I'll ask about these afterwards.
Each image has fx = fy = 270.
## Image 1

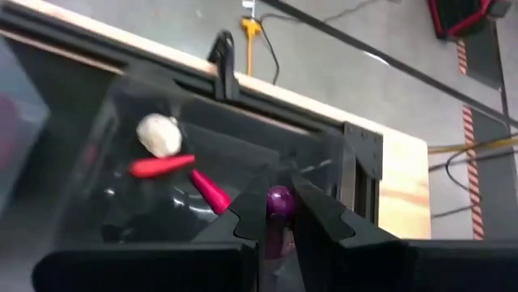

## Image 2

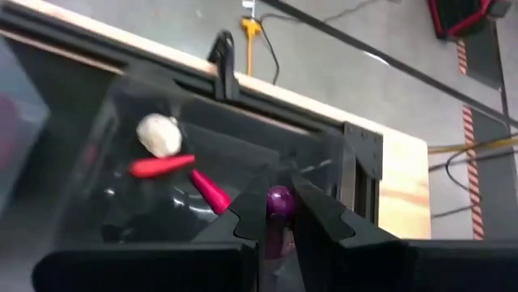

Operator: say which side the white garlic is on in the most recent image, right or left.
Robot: Left.
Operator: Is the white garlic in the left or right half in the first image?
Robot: Left.
